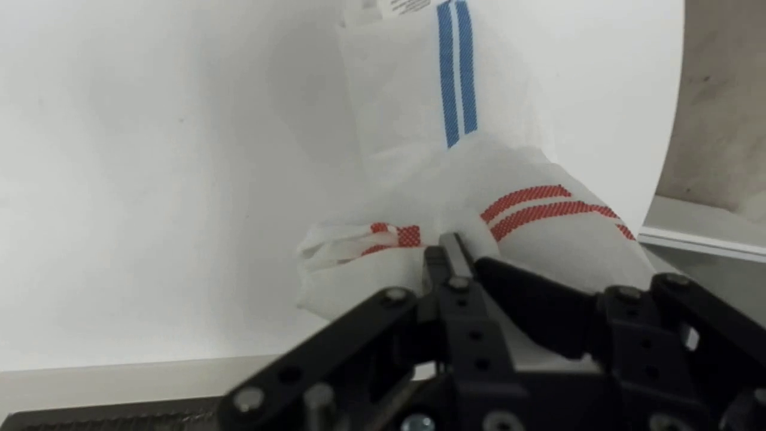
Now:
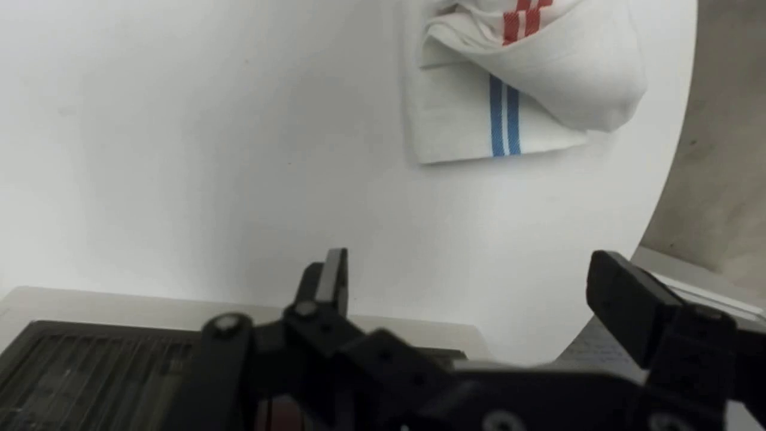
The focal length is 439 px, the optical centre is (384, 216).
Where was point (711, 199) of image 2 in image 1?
[728, 137]
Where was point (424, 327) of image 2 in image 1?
hidden
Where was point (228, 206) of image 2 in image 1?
[189, 270]
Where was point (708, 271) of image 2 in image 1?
[728, 212]
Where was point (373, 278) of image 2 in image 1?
hidden
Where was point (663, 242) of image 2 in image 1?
[679, 187]
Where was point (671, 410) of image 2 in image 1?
on the gripper
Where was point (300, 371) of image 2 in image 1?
on the gripper
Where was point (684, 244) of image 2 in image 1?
[701, 187]
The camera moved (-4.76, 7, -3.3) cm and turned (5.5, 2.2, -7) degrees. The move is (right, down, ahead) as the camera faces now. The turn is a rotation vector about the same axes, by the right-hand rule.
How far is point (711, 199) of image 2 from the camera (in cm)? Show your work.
Same point in image 1: (728, 137)
Lens distortion: small
With the camera's turn undone = (728, 137) rotated by (-5.5, -2.2, 7) degrees = (703, 221)
Shift in y = 221 - 199 = 22 px
Pixels from centre = 221 - 216 = 5 px
Depth = (focal length * move down - pixels from centre * move ahead) / shift = (439 * 7 - 5 * (-3.3)) / 22 = (3073 - (-16.5)) / 22 = 3089.5 / 22 = 140.4 cm
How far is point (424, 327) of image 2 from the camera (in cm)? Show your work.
Same point in image 1: hidden, so can't triangulate
Depth by eye ≈ 48.0 cm
